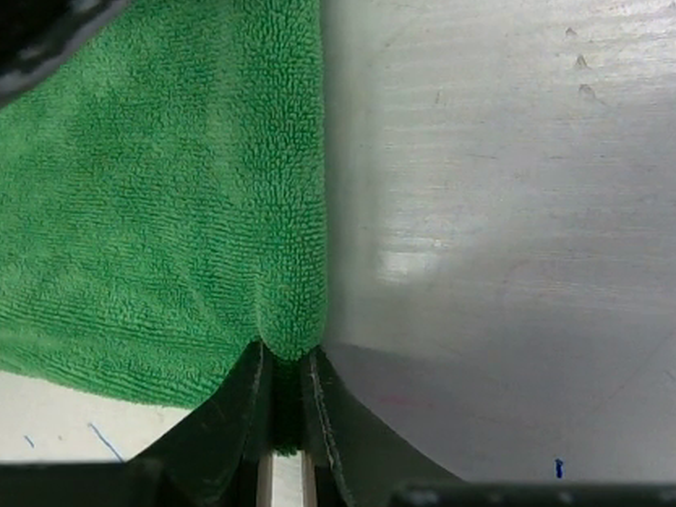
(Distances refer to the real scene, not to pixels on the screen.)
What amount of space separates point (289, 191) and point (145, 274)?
0.168 feet

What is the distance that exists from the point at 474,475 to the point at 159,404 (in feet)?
0.283

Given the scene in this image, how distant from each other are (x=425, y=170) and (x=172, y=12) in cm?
6.9

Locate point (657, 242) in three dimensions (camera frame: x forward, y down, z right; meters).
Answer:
(0.115, -0.002, 0.056)

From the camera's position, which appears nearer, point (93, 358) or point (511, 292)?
point (511, 292)

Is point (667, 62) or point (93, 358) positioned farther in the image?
point (93, 358)

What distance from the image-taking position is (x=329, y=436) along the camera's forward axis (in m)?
0.089

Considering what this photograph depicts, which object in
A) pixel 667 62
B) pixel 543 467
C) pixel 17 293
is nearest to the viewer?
pixel 667 62

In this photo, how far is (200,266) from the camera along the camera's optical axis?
153mm

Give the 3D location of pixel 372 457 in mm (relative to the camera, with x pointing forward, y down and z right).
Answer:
(81, 26, 4)

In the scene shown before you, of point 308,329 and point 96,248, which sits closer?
point 308,329

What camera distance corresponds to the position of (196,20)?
143 millimetres

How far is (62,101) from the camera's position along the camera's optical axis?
16.6 centimetres

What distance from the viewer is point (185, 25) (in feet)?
0.474

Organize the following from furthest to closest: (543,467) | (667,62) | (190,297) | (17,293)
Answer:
1. (17,293)
2. (190,297)
3. (543,467)
4. (667,62)

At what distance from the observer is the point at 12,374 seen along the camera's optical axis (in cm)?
21.8

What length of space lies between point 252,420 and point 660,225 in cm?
7.8

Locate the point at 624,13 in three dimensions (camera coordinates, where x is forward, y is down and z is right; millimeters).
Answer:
(112, -40, 48)

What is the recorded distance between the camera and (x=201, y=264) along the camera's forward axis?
0.153 meters

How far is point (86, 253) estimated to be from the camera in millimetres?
171

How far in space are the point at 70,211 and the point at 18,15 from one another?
11.7 centimetres

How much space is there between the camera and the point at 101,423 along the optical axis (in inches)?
7.83
